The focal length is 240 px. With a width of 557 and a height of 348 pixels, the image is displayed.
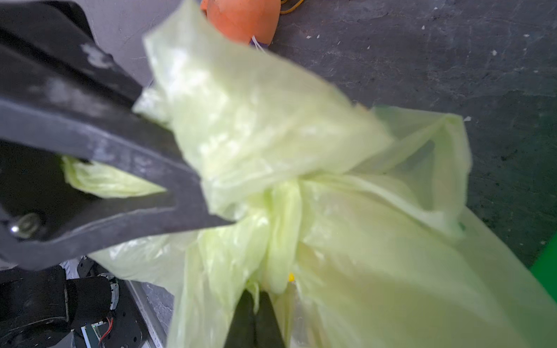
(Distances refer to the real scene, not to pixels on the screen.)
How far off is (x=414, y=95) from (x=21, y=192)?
1.028ft

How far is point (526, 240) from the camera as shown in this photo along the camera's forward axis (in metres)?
0.213

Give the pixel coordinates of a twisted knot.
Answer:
(285, 193)

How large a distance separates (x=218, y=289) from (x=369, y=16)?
0.350 meters

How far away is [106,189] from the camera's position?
6.7cm

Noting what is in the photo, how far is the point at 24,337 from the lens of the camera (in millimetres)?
245

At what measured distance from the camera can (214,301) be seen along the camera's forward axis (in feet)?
0.282

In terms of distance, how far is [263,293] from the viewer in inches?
3.28

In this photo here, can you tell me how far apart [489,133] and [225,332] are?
28.1cm

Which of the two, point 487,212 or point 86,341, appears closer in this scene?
point 487,212

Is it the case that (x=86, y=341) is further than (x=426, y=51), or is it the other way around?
(x=86, y=341)

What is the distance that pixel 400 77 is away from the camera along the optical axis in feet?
0.916

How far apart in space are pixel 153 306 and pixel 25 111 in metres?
0.366

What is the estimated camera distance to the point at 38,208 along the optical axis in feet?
0.208

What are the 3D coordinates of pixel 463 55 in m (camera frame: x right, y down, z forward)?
(0.191, -0.116, 0.260)

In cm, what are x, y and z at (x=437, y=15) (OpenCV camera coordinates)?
(17.8, -16.8, 27.8)

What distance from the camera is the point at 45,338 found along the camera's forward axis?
26.4 centimetres

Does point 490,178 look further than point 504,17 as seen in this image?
No
